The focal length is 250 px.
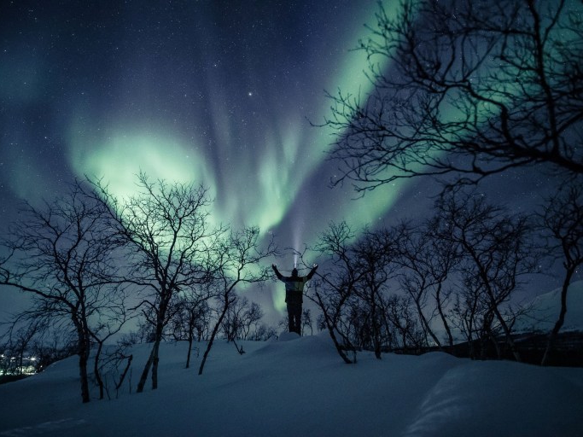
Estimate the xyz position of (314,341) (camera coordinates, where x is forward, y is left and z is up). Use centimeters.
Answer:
(1021, -97, -511)

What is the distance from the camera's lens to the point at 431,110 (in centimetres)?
338

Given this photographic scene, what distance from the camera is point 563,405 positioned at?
9.05 ft

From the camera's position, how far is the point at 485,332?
1317cm

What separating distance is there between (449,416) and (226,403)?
4.77 metres

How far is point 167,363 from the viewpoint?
1907cm

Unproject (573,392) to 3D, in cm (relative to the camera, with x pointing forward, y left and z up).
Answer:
(303, -354, -218)

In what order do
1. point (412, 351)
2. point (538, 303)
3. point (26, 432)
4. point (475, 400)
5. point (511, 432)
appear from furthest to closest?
point (412, 351) > point (538, 303) > point (26, 432) > point (475, 400) > point (511, 432)

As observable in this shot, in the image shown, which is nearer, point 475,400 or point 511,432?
point 511,432

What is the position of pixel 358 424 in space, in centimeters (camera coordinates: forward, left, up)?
(380, -105, -319)

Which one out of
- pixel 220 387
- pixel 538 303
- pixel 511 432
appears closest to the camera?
pixel 511 432

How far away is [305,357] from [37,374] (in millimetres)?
17308

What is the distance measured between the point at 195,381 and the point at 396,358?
709cm

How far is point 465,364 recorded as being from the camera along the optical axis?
483 cm

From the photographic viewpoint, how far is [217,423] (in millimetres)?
4633

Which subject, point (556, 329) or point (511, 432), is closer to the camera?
point (511, 432)

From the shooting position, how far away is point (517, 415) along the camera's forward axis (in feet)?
8.88

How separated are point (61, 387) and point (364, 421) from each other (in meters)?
13.7

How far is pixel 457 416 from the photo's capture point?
2.82 metres

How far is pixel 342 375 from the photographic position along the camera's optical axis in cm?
648

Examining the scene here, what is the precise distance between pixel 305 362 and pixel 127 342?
7230mm

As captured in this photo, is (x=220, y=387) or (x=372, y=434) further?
(x=220, y=387)

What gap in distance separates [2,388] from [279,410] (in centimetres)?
1272
